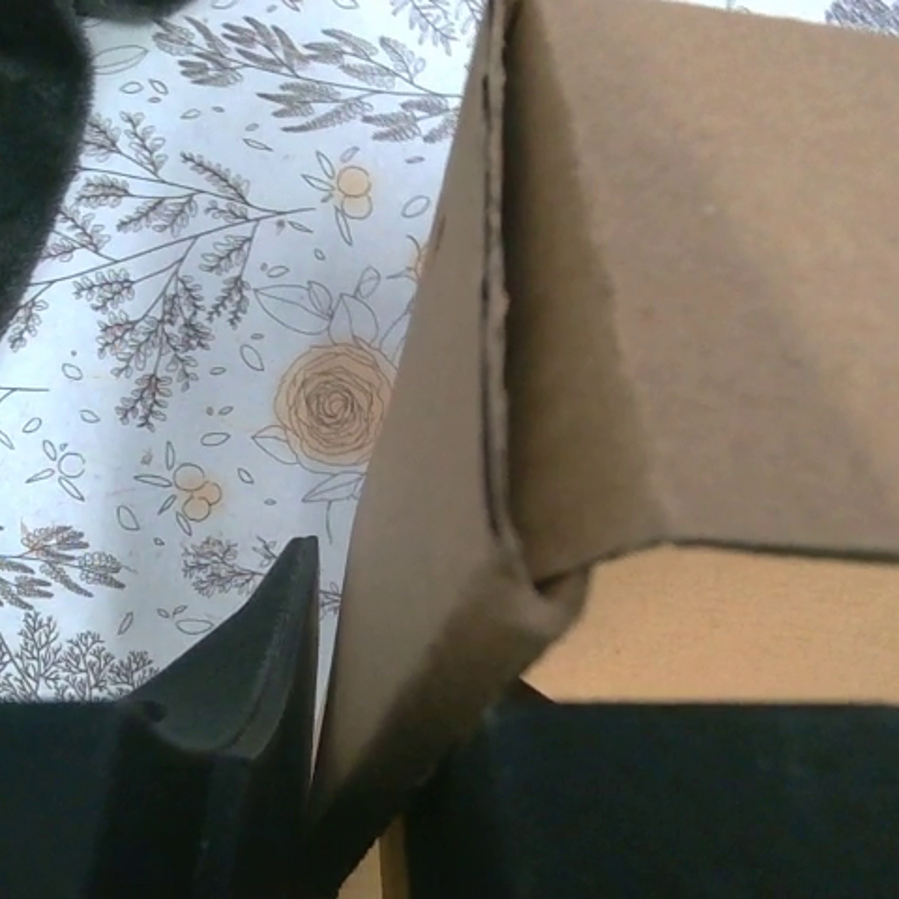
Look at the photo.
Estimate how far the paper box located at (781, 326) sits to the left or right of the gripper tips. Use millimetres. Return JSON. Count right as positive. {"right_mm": 35}
